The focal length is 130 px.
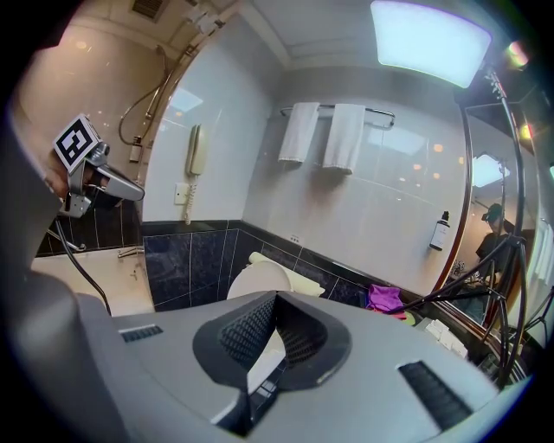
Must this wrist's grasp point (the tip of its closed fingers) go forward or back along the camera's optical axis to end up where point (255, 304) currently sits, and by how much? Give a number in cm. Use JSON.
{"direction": "back", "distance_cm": 2.1}

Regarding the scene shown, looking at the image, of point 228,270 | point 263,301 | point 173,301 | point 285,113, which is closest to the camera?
point 263,301

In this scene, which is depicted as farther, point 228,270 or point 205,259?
point 228,270

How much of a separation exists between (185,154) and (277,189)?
487mm

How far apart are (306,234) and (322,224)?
96 millimetres

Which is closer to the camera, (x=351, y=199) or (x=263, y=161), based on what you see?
(x=351, y=199)

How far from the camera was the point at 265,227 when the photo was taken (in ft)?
2.562

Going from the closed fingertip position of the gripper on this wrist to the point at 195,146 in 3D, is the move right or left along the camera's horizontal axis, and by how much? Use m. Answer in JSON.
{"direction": "left", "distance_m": 0.324}

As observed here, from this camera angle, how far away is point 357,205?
1.740 feet

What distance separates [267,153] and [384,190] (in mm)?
668

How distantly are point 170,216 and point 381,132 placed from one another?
104.2cm

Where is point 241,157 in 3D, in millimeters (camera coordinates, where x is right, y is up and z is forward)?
(-212, 395, 690)

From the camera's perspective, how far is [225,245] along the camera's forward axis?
0.835 meters

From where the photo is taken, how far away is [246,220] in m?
0.855

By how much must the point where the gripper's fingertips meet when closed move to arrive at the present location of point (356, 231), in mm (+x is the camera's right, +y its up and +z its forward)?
(363, 29, 433)

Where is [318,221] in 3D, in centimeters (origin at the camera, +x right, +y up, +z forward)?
(20.2, 2.5, 62.3)

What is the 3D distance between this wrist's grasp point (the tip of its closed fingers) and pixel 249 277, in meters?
0.531

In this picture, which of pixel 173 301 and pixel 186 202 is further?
pixel 173 301

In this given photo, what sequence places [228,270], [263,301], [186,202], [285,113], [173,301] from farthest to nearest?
[228,270] > [285,113] > [173,301] > [186,202] > [263,301]

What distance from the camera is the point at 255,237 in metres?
0.822

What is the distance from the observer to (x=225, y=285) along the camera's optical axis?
962 mm

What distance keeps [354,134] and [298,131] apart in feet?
0.858

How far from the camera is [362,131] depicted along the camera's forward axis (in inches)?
16.57

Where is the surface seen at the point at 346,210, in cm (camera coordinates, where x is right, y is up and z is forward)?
(31.6, 7.1, 55.6)

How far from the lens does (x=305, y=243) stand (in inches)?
26.12

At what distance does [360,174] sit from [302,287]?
0.594 metres

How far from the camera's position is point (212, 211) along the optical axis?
26.16 inches
